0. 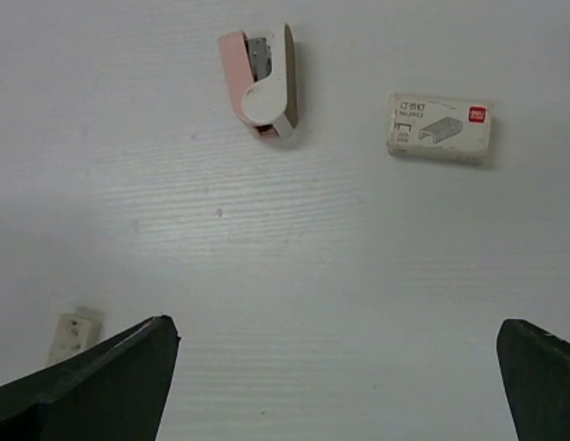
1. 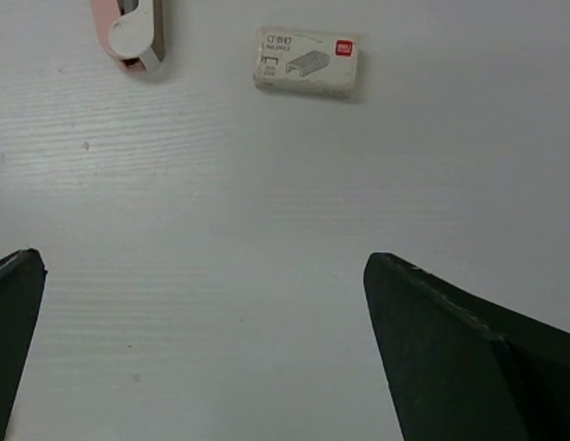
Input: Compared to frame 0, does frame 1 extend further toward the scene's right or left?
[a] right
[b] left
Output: a
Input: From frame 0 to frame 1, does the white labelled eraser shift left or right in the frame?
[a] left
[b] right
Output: a
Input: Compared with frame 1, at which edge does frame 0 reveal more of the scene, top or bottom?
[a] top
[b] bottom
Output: a
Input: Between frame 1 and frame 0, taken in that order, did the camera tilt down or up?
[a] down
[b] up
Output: b
